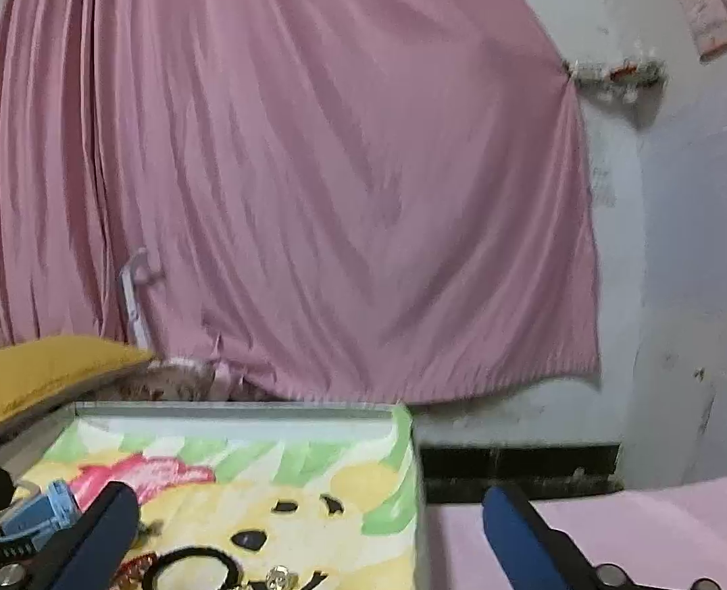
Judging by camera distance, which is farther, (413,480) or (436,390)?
(436,390)

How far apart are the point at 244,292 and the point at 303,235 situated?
0.911 feet

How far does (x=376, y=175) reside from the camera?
3.889 feet

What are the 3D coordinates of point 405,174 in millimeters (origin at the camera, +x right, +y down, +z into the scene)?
(128, -352, 1174)

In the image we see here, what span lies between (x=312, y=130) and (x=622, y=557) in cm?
123.0

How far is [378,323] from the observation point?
1288 mm

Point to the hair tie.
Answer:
(186, 578)

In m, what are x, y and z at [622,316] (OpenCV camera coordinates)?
(0.872, 0.033, 1.199)

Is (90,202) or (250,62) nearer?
(250,62)

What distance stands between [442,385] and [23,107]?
6.739ft

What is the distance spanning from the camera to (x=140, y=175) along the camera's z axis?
1.305 meters

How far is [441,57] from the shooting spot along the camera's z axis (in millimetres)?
1084

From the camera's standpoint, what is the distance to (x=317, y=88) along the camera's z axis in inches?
45.15

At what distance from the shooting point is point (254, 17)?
110.7 centimetres

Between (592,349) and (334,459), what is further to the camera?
(592,349)

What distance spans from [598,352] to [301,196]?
1.072 m

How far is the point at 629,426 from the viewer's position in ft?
3.956

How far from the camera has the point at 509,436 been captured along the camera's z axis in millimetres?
1327
